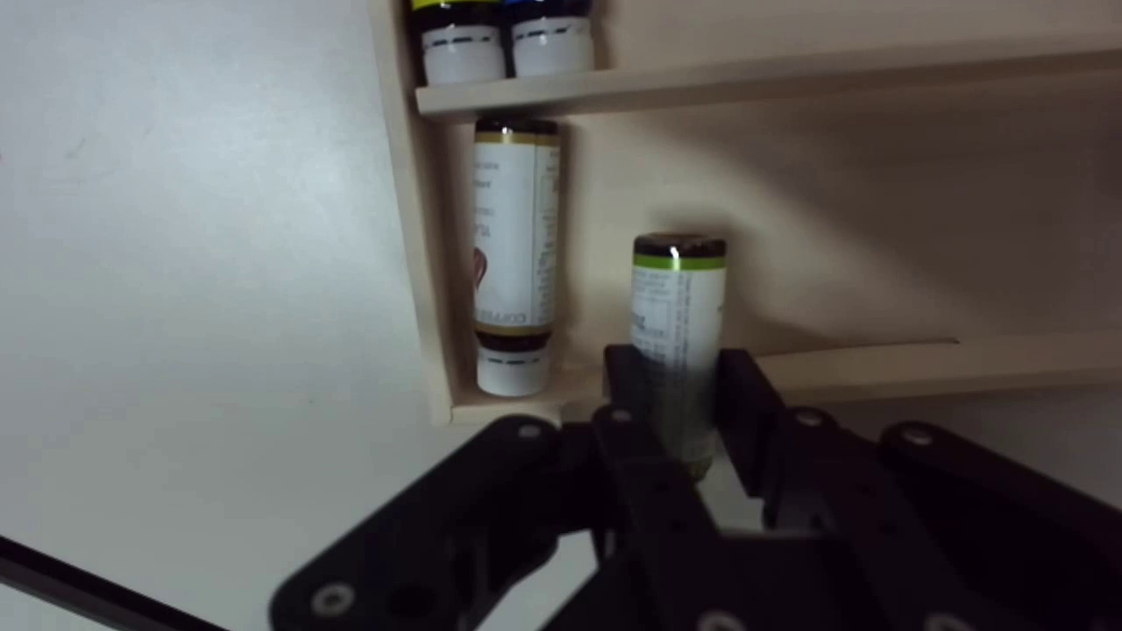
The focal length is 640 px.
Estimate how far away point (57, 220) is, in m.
0.199
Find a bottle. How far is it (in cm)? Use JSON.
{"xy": [515, 143], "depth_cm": 17.5}
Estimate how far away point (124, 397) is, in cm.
21.5
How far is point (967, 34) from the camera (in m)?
0.187
